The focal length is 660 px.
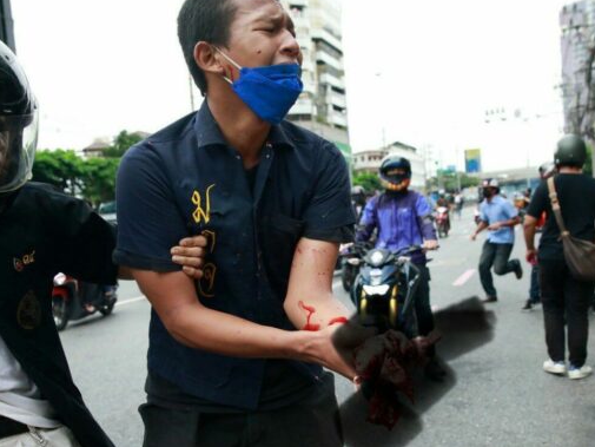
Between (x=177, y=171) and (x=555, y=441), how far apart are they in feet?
9.65

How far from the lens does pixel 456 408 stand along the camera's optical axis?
13.8 feet

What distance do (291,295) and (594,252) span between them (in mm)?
3779

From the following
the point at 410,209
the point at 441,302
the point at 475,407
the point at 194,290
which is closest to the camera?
the point at 194,290

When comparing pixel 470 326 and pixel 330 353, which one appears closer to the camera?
pixel 330 353

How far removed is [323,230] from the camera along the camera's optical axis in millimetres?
1575

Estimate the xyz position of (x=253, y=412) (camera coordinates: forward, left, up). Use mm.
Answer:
(1544, 102, -442)

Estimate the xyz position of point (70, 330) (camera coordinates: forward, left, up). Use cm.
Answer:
(821, 278, -132)

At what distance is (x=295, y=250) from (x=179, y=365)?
385 mm

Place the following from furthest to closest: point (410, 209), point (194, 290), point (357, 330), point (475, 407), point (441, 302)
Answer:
point (441, 302) → point (410, 209) → point (475, 407) → point (194, 290) → point (357, 330)

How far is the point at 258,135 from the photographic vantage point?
1.63 m

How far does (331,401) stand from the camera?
1.68 m

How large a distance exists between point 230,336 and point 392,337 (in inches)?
13.8

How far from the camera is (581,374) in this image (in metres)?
4.69

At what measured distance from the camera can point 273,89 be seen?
155 cm

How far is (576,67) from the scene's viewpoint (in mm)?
50055

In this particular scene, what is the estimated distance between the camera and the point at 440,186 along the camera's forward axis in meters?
76.9

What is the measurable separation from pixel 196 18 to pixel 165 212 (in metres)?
0.47

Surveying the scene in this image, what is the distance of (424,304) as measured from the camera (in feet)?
17.3

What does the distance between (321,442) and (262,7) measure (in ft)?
3.40

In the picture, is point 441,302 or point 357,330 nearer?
point 357,330

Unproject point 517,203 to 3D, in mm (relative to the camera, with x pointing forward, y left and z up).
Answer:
(17949, -6065, 553)

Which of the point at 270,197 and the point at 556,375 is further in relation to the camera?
the point at 556,375
